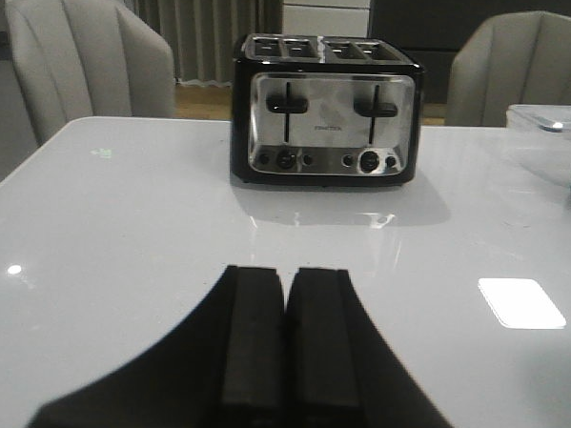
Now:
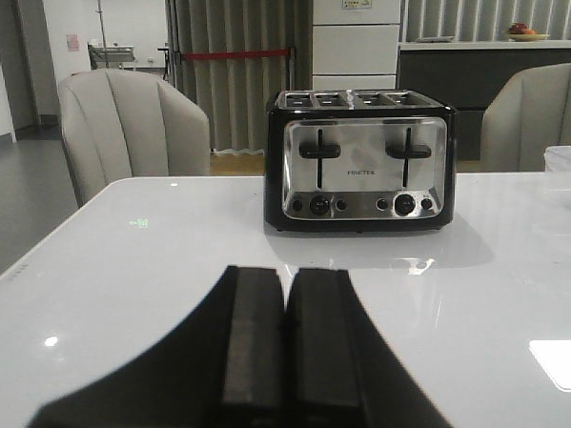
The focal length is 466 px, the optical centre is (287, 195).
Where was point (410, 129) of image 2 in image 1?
[378, 86]
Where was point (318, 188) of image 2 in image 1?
[285, 142]
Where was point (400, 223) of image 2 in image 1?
[364, 179]
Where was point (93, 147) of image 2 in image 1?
[49, 77]
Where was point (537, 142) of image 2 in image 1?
[502, 91]
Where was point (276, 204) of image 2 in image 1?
[243, 156]
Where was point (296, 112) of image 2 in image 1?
[264, 62]
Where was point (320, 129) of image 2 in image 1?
[288, 82]
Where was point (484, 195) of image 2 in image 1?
[446, 150]
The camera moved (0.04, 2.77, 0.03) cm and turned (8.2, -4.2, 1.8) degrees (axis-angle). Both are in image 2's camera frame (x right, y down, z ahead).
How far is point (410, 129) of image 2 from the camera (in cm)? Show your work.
In image 1: (378, 86)
Lens distortion: small
Corrected for the turn = (378, 86) rotated by (-8.2, 4.2, -1.8) degrees = (409, 150)
Disparity in y = 150 − 129 = 21 px
Pixels from centre = 150 − 195 = -45 px
Depth = (focal length × move down − pixels from centre × move ahead) / disparity = (466 × 2.77 − (-45) × 0.03) / 21 = (1290.82 − (-1.35)) / 21 = 1292.17 / 21 = 61.5 cm
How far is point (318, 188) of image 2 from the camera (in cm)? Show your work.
In image 1: (285, 142)
Lens distortion: small
Corrected for the turn = (285, 142) rotated by (-8.2, 4.2, -1.8) degrees = (319, 208)
Disparity in y = 208 − 188 = 20 px
Pixels from centre = 208 − 195 = 13 px
Depth = (focal length × move down − pixels from centre × move ahead) / disparity = (466 × 2.77 − 13 × 0.03) / 20 = (1290.82 − 0.39) / 20 = 1290.43 / 20 = 64.5 cm
